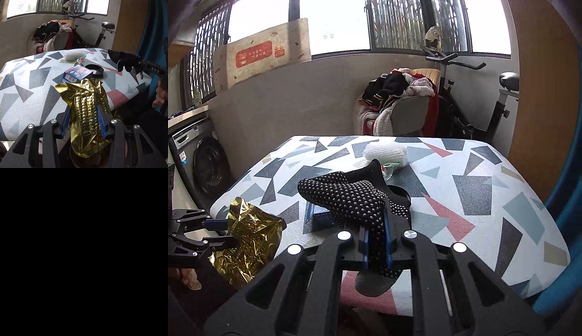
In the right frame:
[request] From the camera, how far is the spot at (511, 173)? Use a full sentence.
[reply] The depth of the spot at (511, 173) is 34.7 cm.
[request] Which object lies further away from the lens, the black glove located at (349, 196) or the spot at (297, 214)? Use a full sentence.
[reply] Given the black glove located at (349, 196) and the spot at (297, 214), the farther one from the lens is the spot at (297, 214).
[request] With the spot at (346, 226) as zero, what's the depth of the spot at (364, 143)? Use a full sentence.
[reply] Relative to the camera, the spot at (364, 143) is deeper than the spot at (346, 226) by 52.0 cm.
